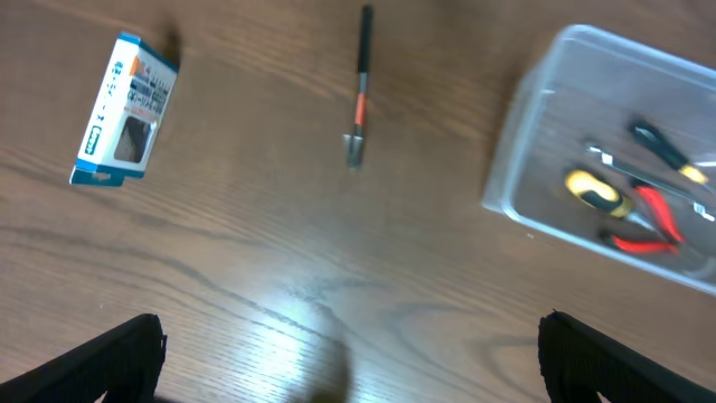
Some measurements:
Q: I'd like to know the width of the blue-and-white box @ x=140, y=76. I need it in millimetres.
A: ~68 mm
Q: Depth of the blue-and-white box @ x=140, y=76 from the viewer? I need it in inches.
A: ~13.8 in
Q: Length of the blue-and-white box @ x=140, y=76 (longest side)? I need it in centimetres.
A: ~14.6 cm
